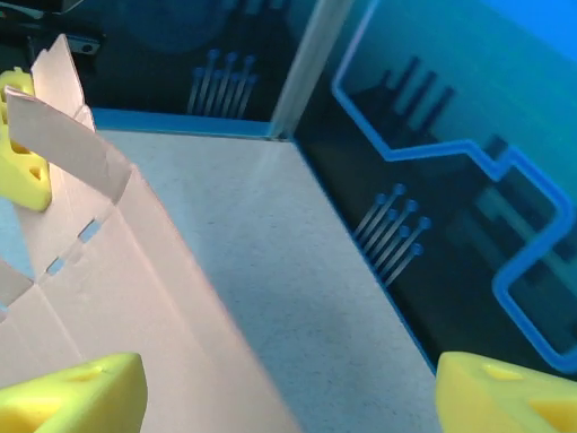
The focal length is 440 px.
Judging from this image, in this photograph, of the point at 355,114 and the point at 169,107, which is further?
the point at 169,107

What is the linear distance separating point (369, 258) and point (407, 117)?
245 mm

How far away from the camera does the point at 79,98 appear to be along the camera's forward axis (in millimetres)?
185

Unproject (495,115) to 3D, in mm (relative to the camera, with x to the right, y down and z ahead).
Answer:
(266, -130, 568)

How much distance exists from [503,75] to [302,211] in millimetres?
375

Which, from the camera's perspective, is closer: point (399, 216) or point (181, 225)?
point (181, 225)

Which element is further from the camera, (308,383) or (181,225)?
(181,225)

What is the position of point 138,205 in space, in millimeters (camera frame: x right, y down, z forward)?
(-54, -4, 159)

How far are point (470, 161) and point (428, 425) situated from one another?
350 mm

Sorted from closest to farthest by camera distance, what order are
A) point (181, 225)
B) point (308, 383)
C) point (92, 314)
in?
1. point (92, 314)
2. point (308, 383)
3. point (181, 225)

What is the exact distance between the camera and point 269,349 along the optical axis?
1.835ft

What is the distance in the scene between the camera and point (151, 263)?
161 millimetres

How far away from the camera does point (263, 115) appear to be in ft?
3.16

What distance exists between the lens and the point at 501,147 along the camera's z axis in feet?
1.84

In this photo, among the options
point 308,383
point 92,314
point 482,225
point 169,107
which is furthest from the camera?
point 169,107

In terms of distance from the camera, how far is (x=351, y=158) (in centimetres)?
81.0

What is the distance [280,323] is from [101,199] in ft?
1.46

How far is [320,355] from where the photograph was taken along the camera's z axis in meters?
0.58

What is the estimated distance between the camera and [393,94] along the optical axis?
71.9cm

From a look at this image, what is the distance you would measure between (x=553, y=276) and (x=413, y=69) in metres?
0.36

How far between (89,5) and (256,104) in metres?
0.37

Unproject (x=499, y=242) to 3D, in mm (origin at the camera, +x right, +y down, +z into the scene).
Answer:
(270, 33, 565)

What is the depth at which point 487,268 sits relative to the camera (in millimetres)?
581
